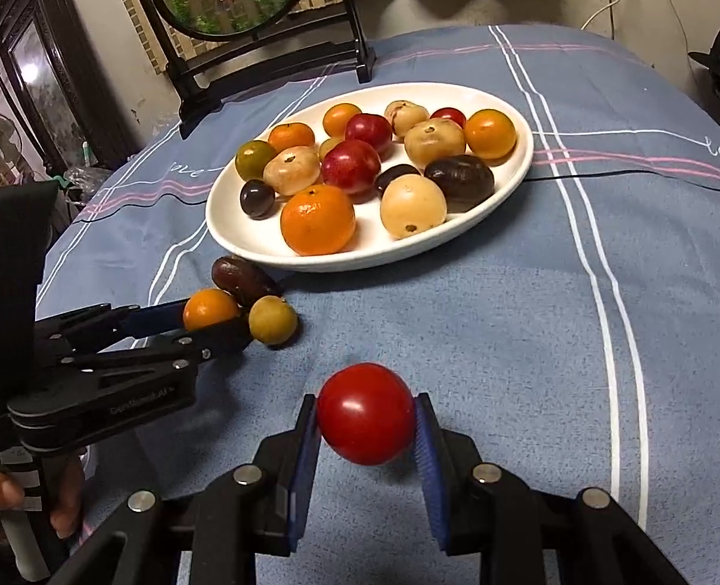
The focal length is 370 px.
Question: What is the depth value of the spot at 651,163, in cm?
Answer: The spot at 651,163 sits about 20.0 cm away.

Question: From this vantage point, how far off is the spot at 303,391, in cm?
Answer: Roughly 17.6 cm from the viewpoint.

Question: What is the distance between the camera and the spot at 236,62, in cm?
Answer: I'd say 113.5 cm.

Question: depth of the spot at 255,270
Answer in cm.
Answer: 20.7 cm from the camera.

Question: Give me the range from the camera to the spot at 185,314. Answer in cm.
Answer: 20.3 cm from the camera.

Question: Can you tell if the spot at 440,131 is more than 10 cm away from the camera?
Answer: Yes.

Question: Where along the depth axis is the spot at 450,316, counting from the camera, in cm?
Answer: The spot at 450,316 sits about 18.0 cm away.

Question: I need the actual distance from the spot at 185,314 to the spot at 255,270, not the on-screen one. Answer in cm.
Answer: They're about 5.2 cm apart.

